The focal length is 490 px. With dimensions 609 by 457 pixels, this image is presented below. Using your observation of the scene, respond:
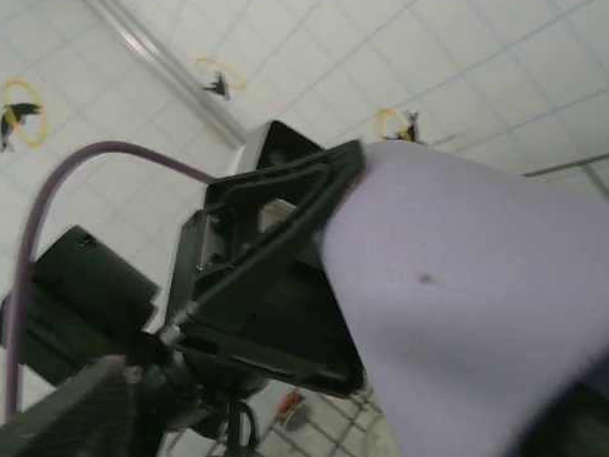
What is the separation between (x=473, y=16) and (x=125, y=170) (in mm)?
626

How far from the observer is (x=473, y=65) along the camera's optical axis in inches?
20.15

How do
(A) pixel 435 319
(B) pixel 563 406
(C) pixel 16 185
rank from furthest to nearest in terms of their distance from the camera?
(C) pixel 16 185 > (A) pixel 435 319 > (B) pixel 563 406

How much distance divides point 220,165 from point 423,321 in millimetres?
863

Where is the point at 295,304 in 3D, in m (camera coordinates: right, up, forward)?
(-0.004, -0.033, 0.218)

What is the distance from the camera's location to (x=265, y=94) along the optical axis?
793 millimetres

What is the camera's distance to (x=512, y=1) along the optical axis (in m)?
0.43

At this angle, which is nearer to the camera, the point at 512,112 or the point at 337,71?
the point at 512,112

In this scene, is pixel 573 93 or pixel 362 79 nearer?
pixel 573 93

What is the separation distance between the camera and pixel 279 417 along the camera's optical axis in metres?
0.82

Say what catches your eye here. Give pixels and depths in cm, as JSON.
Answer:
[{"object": "cup", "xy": [494, 278], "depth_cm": 8.9}]

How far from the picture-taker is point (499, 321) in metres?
0.08

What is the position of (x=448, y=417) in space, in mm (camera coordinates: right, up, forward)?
(25, -33, 85)

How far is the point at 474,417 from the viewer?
8.0 centimetres

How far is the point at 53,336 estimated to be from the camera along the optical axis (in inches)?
9.46

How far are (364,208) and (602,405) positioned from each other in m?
0.09

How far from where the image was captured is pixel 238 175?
202 mm

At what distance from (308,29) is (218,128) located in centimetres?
34.3
